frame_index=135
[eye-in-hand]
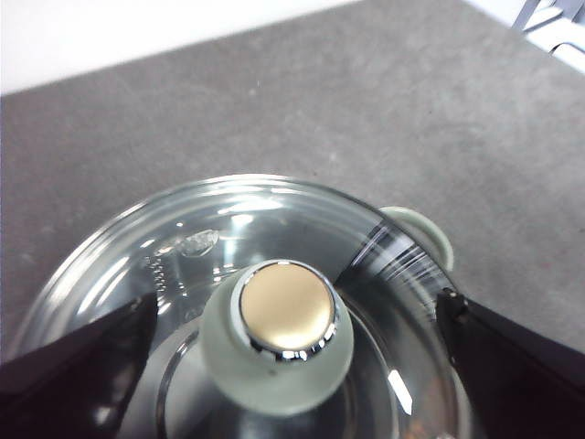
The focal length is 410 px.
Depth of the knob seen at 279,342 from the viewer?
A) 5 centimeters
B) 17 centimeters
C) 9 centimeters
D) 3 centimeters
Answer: B
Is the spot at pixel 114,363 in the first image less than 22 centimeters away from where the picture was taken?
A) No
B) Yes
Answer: B
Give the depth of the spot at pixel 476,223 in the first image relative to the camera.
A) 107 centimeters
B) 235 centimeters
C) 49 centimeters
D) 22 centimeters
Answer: C
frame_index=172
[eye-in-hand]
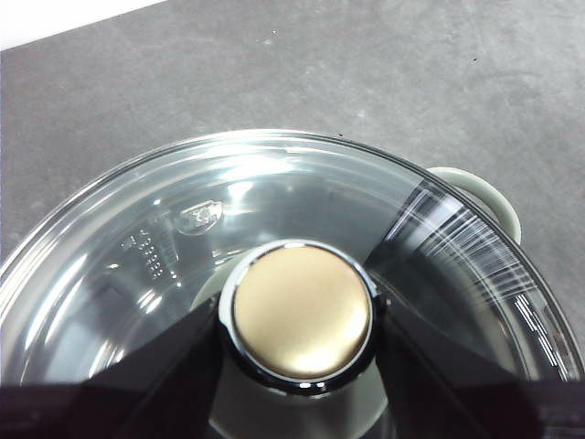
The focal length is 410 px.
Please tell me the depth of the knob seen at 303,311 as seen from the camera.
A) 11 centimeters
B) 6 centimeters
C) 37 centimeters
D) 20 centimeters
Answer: A
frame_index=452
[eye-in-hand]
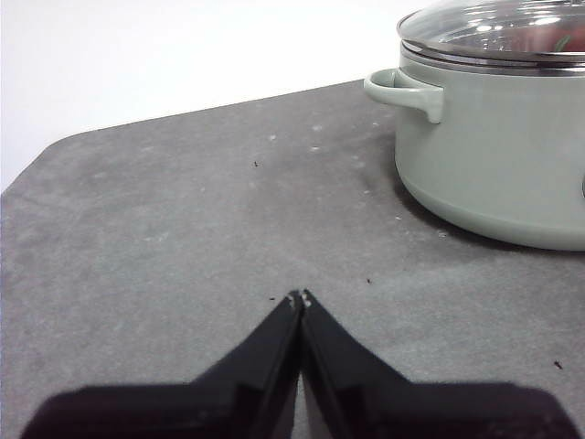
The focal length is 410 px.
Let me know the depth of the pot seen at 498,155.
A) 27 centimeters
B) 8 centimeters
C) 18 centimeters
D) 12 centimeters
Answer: A
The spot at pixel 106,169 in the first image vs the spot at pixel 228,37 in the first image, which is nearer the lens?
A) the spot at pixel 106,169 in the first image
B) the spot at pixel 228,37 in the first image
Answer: A
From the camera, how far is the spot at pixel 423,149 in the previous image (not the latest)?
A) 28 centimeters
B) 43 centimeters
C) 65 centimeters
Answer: B
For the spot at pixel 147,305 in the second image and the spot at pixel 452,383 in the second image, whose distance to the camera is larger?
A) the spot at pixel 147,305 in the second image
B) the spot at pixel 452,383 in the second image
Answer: A
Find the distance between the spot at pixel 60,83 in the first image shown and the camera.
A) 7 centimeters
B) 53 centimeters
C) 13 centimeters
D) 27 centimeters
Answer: B
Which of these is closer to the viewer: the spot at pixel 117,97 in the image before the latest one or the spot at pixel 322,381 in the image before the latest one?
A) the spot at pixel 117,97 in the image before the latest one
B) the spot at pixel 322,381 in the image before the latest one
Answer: B
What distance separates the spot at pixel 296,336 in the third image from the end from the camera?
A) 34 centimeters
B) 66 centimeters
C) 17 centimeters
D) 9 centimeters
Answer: C
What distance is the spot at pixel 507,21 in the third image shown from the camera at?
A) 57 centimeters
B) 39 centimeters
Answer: B
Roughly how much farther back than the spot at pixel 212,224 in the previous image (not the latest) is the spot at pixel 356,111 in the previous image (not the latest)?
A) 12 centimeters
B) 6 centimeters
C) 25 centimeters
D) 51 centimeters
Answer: C
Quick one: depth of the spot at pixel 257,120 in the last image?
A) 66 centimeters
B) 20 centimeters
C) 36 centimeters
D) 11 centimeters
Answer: A
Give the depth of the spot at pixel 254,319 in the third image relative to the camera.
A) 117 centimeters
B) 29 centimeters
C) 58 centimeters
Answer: B
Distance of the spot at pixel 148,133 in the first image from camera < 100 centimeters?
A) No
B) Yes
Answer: B
